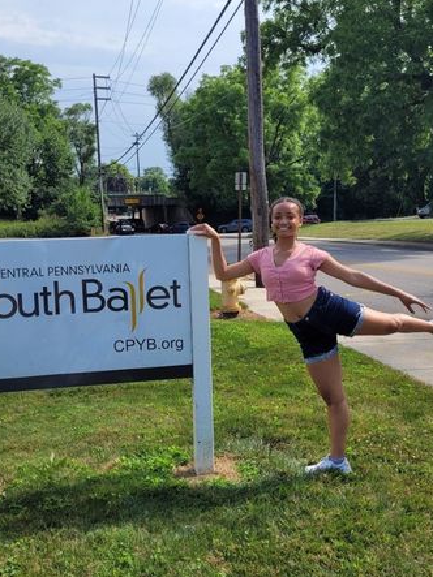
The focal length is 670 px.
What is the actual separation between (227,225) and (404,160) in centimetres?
3342

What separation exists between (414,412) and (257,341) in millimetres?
3156

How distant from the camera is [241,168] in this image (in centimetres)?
5517

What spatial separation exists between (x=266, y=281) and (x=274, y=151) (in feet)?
168

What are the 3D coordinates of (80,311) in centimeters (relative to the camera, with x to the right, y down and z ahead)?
(-77, 13, 377)

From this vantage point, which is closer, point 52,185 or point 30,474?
point 30,474

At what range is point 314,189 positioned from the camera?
187 feet

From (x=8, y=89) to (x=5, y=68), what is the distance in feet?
18.2

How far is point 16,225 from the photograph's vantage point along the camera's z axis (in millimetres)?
55880

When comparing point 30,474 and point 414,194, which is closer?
point 30,474

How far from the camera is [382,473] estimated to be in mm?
3776

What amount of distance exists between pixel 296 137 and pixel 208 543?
52785 mm

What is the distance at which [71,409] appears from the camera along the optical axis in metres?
5.38

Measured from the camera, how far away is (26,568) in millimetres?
2880

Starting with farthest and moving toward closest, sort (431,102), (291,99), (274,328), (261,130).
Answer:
(291,99) > (431,102) > (261,130) > (274,328)

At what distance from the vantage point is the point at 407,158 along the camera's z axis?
27.7 meters

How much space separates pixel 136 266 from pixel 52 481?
1326mm

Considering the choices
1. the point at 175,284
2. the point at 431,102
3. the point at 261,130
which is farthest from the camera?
the point at 431,102

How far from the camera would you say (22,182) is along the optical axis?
40.8m

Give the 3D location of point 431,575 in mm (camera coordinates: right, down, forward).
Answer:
(877, 1173, 2733)

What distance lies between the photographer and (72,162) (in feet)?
219

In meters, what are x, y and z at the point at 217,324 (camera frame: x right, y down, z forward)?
(0.01, 0.51, 9.39)

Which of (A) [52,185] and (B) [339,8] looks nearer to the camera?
(B) [339,8]
